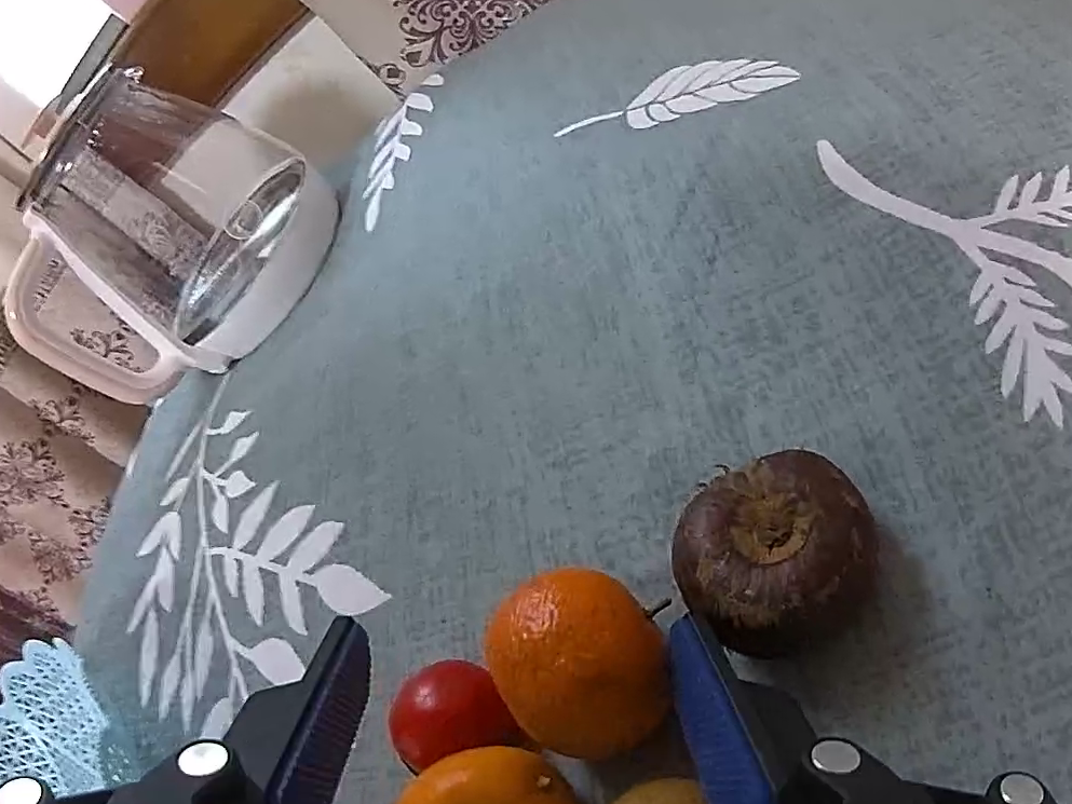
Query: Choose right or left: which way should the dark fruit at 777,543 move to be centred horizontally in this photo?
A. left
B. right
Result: A
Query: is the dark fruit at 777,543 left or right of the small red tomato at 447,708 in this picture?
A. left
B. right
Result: B
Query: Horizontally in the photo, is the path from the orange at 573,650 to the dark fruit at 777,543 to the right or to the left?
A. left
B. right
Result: B
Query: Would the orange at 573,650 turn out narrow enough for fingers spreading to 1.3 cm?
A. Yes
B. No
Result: B
